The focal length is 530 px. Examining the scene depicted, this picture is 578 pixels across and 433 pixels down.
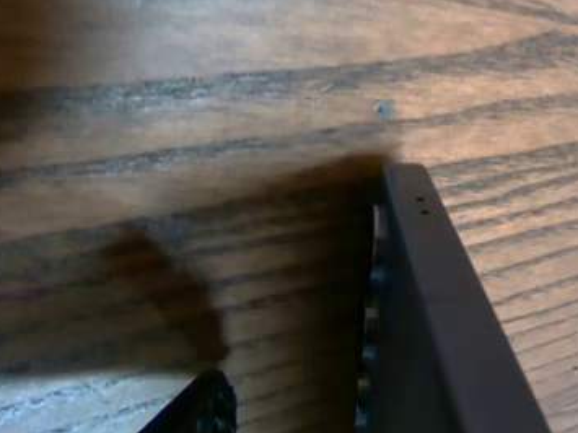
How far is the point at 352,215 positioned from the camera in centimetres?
10.2

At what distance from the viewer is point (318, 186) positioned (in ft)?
0.313

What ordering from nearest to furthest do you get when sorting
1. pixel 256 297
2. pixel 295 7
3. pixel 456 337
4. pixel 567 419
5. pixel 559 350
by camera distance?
pixel 456 337, pixel 295 7, pixel 256 297, pixel 559 350, pixel 567 419

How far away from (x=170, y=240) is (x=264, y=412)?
49 millimetres

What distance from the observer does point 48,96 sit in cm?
7.2

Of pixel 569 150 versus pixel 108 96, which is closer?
pixel 108 96

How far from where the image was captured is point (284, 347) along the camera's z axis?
109 millimetres

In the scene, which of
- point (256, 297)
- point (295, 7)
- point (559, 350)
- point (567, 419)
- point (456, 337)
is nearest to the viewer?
point (456, 337)

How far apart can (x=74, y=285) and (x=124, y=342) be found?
0.015 m

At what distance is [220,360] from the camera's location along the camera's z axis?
10.4cm

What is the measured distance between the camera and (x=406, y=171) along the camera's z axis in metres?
0.095

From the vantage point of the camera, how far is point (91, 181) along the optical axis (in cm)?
7.9

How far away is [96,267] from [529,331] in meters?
0.119

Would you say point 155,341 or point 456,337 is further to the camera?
point 155,341

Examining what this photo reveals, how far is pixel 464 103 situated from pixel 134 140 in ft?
0.204

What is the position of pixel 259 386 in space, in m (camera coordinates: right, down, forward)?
(-0.006, 0.035, 0.111)

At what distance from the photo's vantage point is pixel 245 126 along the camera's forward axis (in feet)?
0.279

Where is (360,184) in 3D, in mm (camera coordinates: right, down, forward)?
(14, -6, 99)

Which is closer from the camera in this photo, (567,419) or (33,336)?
(33,336)

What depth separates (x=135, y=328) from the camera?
0.093 metres

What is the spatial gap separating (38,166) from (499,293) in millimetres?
109

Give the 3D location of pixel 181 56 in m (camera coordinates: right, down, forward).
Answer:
(-0.015, -0.023, 0.076)
